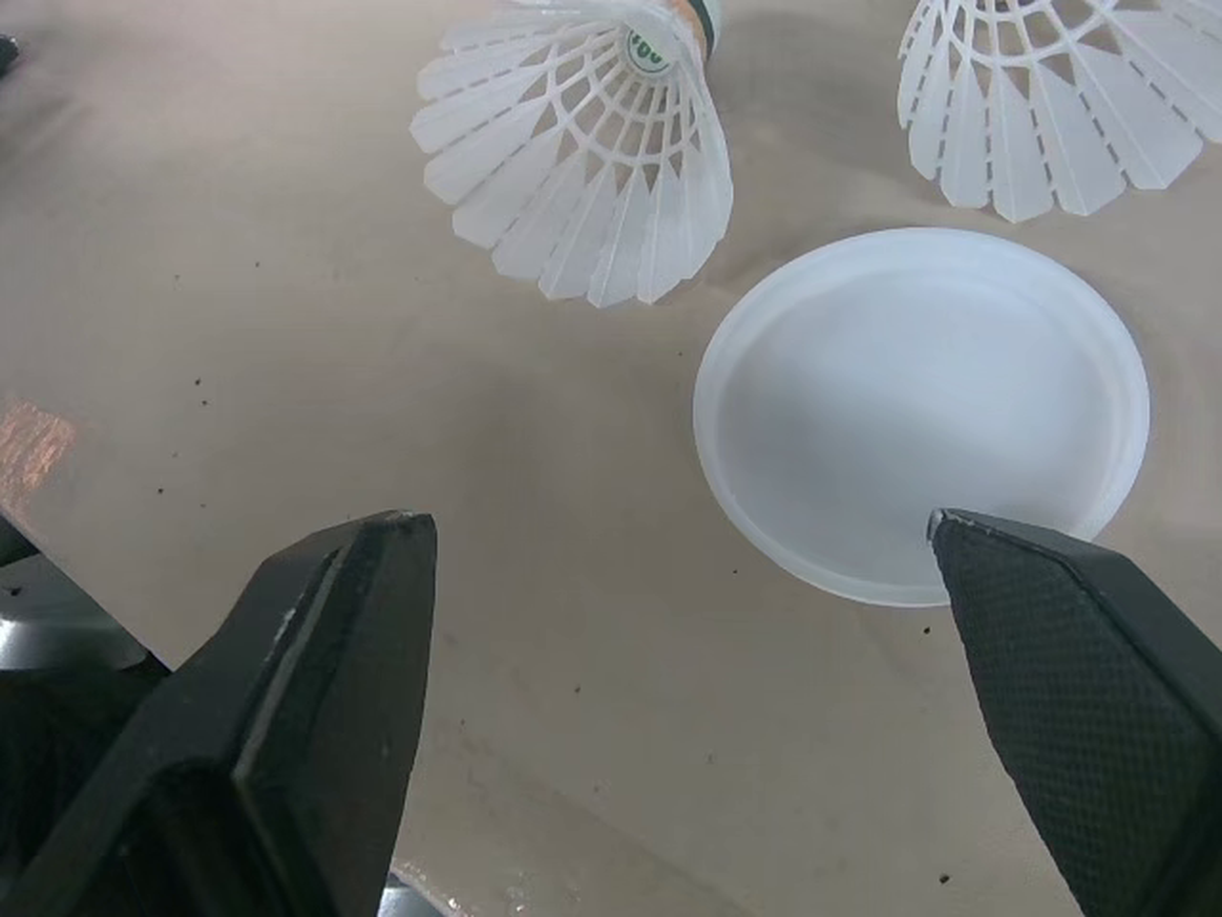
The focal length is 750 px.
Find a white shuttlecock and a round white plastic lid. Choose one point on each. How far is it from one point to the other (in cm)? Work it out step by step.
White shuttlecock: pixel (1033, 100), depth: about 15.3 cm
Round white plastic lid: pixel (909, 373), depth: about 14.1 cm
Gap across the image: about 6.5 cm
Depth gap = 15.3 - 14.1 = 1.2 cm
Distance = sqrt(gap across the image^2 + depth gap^2) = sqrt(6.5^2 + 1.2^2) = 6.6 cm
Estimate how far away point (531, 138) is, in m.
0.185
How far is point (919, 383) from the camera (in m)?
0.140
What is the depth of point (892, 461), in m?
0.136
